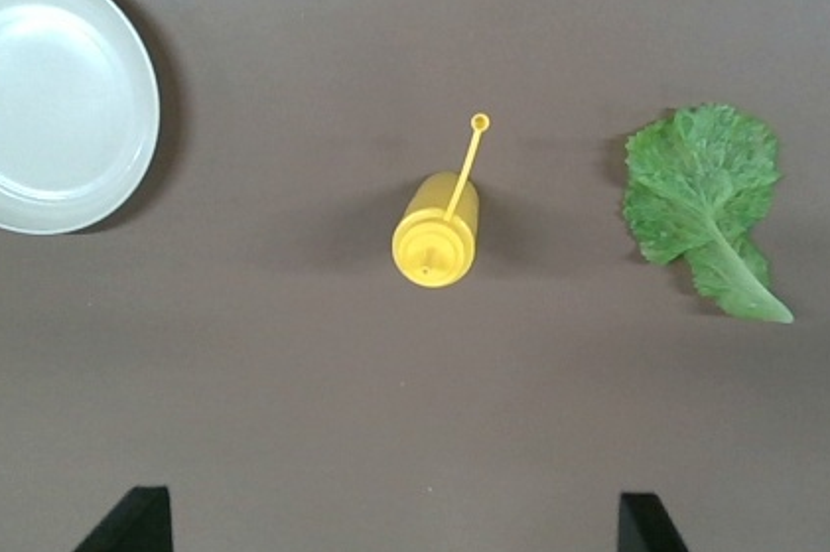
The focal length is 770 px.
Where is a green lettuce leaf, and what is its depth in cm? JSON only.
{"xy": [704, 174], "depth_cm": 54.2}
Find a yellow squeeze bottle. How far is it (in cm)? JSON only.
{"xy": [432, 247], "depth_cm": 42.6}
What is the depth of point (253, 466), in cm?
63.5
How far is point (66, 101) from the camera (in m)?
0.563
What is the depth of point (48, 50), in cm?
55.3
